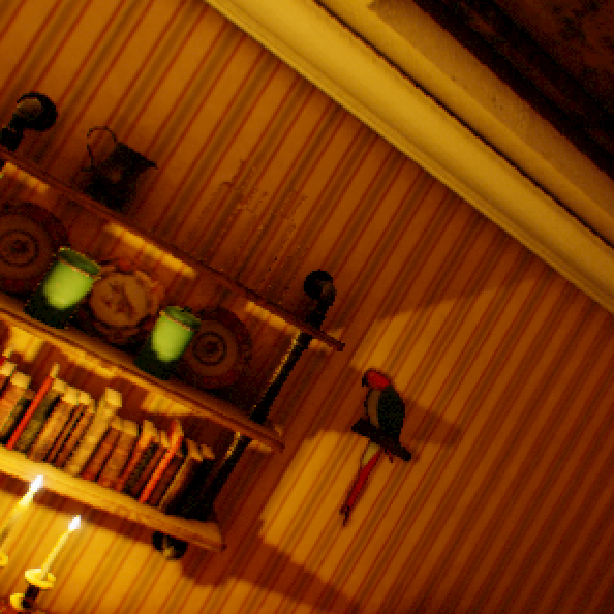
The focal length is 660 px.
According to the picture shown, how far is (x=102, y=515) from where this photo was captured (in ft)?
8.89

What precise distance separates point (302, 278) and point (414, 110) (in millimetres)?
825

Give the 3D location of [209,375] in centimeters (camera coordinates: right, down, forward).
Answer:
(-36, 28, 266)

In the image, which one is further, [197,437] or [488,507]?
[488,507]

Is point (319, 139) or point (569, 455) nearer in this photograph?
point (319, 139)

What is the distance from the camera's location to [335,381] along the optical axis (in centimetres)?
288

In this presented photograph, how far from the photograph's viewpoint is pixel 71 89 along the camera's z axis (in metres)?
2.48

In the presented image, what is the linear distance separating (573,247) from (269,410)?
5.31ft

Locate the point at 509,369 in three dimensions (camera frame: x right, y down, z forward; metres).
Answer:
(1.00, 0.31, 3.10)

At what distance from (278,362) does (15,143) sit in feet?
4.01

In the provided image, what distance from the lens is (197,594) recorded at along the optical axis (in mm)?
2857

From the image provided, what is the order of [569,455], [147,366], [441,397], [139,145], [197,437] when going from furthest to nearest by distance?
[569,455]
[441,397]
[197,437]
[139,145]
[147,366]

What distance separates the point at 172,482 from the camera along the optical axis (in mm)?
2490

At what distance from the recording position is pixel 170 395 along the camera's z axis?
2339 mm

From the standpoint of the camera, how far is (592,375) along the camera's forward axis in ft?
10.6

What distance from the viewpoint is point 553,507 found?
10.8 feet

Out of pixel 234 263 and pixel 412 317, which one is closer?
pixel 234 263

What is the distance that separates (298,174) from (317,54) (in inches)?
18.1

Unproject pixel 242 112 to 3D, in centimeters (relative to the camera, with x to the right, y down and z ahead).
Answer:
(-22, -74, 263)

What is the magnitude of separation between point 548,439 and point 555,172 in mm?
1375

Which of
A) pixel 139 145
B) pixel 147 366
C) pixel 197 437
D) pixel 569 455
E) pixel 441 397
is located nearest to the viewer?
pixel 147 366

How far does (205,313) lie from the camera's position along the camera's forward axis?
2680 millimetres

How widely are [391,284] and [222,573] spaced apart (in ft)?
4.75
